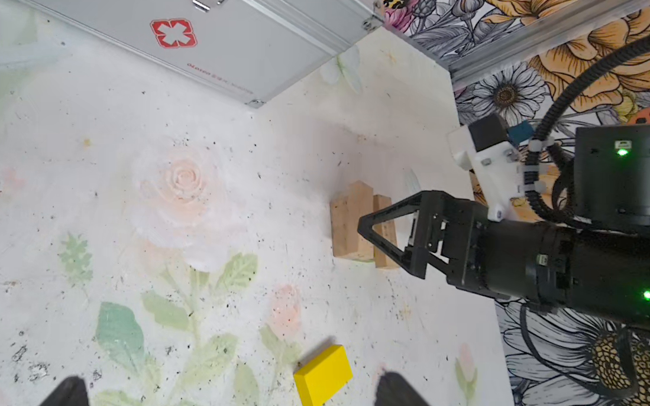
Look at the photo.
how far point (199, 113) from point (440, 237)
(1) 653 mm
(2) 233 mm
(3) 463 mm
(4) 328 mm
=> 2
Point (199, 113) and point (394, 278): which one is nearer to the camera?
(1) point (199, 113)
(2) point (394, 278)
=> 1
depth of point (615, 161)
(1) 295 mm
(2) 497 mm
=> 1
Of the two, point (314, 372) and point (10, 7), which one is farther back?
(1) point (10, 7)
(2) point (314, 372)
=> 2
How far is point (18, 201) from where the picture was taken?
(1) 27 mm
(2) 113 mm
(3) 55 mm
(4) 231 mm
=> 4
Distance of point (440, 237) from the lens?
(1) 353 mm
(2) 230 mm
=> 1
If you measured straight from point (314, 372) to point (394, 278) with a ruler, what would you get?
(1) 91 mm
(2) 392 mm
(3) 189 mm
=> 3
